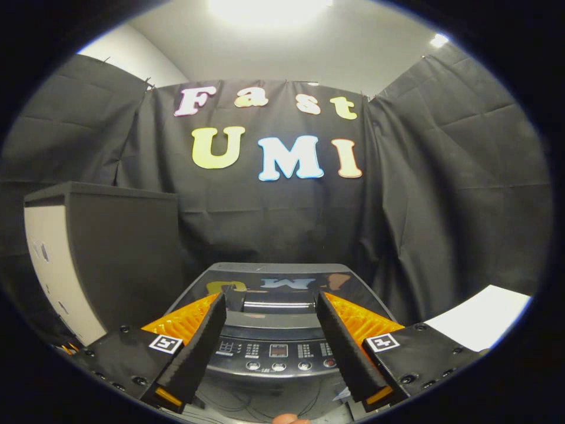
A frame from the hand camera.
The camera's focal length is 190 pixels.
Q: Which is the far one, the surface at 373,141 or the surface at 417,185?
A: surface at 373,141
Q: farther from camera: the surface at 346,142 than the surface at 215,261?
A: yep
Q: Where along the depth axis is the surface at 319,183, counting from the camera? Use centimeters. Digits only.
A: 104.0
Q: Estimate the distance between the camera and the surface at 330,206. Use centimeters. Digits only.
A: 102.9
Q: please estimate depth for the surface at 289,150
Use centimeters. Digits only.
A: 104.9
